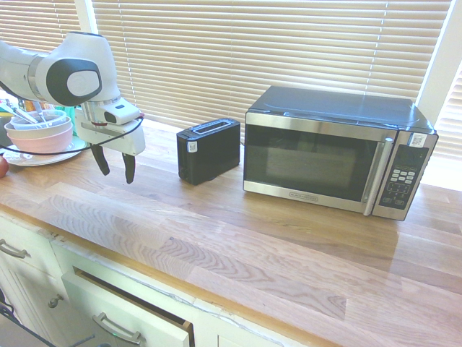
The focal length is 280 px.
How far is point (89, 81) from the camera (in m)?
0.543
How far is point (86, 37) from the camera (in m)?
0.548
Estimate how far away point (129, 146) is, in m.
0.649
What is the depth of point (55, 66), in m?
0.495
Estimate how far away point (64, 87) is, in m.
0.507
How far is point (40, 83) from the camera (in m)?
0.504
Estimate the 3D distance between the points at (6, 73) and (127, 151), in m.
0.257
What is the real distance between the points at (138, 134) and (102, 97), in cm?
10.6
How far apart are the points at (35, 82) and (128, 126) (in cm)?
17.9
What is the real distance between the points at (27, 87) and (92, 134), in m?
0.186
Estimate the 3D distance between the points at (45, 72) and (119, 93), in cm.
16.2
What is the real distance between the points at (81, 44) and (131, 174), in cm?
30.9
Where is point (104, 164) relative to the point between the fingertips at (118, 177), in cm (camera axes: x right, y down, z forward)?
-3.7, -3.4, -0.3
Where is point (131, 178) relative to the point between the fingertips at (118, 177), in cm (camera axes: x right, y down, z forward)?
4.3, 0.1, -2.6
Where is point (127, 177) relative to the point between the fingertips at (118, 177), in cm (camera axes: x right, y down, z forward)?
3.6, -0.1, -3.7
